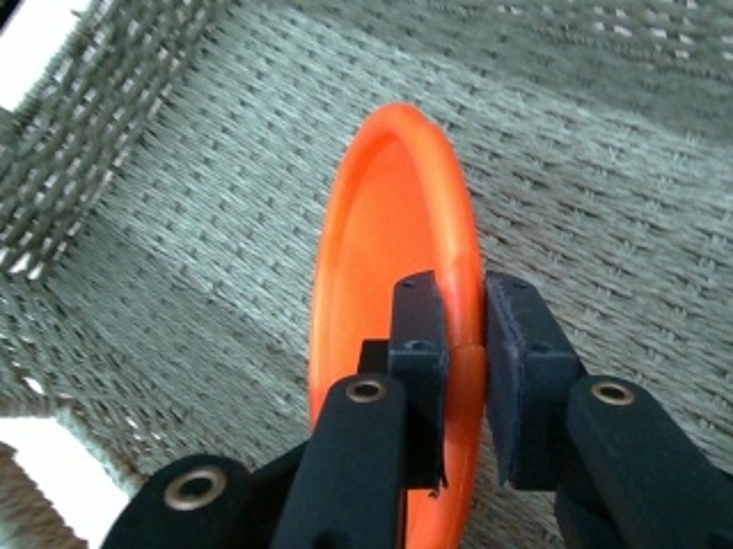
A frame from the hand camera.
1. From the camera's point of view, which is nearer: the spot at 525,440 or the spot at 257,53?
The spot at 525,440.
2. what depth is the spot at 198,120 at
About 312mm.
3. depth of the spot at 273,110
About 290mm.
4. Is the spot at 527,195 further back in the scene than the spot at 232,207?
No.
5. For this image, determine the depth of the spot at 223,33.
About 323mm.
